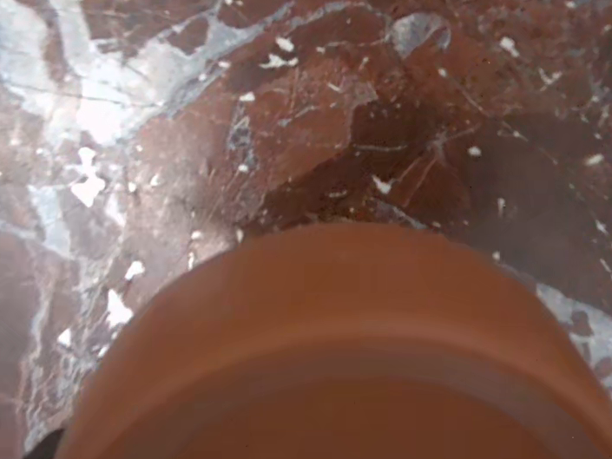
Question: Length of the straight line joining the surface at (23, 96) and the surface at (208, 1)?
Answer: 4.5 centimeters

Question: Length of the straight line joining the surface at (274, 87) and the surface at (196, 43)?
Answer: 1.8 centimeters

Question: Length of the straight line joining the surface at (420, 179) and the surface at (69, 43)?
Answer: 7.8 centimeters

Question: What's the depth of the surface at (196, 43) in this frame?
Answer: 11.7 centimeters

Question: the surface at (208, 1) further than 20 centimeters from cam
Answer: No

Question: How far from the camera would you say the surface at (69, 43) is?
Answer: 11.9 centimeters

